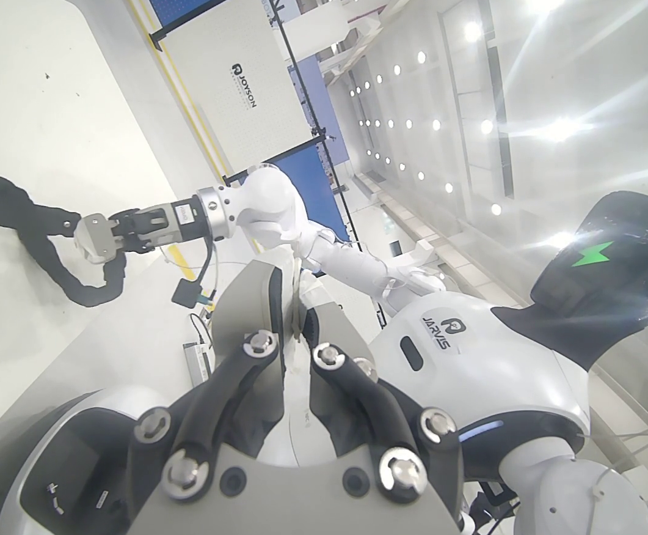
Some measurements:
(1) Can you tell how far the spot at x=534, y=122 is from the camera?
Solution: About 4.361 meters from the camera.
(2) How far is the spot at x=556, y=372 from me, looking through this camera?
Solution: It's 0.411 meters away.
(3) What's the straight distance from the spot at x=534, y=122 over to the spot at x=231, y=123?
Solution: Just about 4.278 meters.
